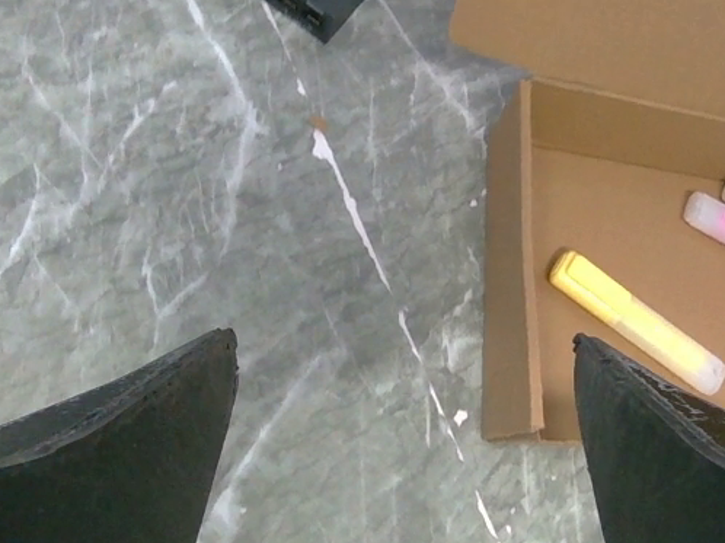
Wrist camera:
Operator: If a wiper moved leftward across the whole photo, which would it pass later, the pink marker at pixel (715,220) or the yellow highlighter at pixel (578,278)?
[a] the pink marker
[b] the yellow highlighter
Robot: b
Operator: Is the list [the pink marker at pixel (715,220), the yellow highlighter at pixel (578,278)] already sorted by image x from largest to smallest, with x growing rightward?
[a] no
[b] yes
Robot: b
